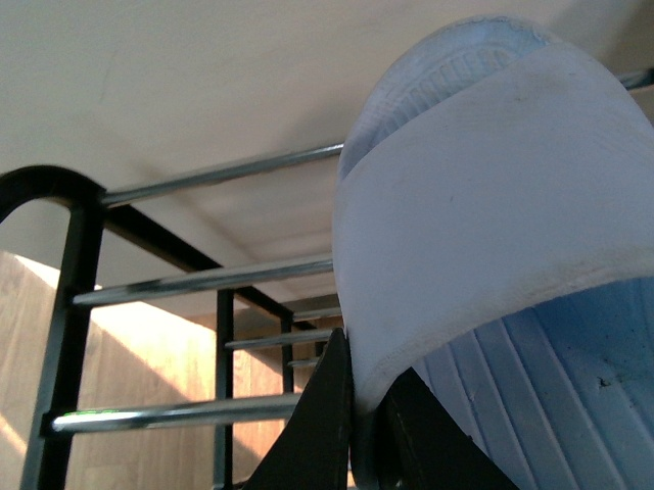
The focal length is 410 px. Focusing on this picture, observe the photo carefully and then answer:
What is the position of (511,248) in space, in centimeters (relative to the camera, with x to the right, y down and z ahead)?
(2.9, 0.0, 6.5)

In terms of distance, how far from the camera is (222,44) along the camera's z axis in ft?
0.577

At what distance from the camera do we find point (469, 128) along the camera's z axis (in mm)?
85

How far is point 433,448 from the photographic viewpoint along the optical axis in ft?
0.204

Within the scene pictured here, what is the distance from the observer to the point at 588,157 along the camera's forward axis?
2.79 inches

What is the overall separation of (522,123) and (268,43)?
13.3cm

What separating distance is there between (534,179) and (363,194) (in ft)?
0.132

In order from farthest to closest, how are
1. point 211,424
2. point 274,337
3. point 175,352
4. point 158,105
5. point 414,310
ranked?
point 175,352, point 274,337, point 158,105, point 211,424, point 414,310

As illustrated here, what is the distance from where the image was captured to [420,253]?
7.5 cm

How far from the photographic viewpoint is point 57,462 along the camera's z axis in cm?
17.1

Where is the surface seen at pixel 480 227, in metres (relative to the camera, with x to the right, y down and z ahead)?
(0.026, -0.004, 0.070)

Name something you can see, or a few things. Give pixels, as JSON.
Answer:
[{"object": "chrome bars", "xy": [204, 277]}]

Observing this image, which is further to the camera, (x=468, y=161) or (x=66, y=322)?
(x=66, y=322)

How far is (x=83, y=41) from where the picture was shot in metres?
0.171

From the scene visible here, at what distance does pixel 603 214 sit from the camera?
6.3 cm

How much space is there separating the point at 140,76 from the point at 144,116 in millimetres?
28

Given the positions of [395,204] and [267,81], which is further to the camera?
[267,81]

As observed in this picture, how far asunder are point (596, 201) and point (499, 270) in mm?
20
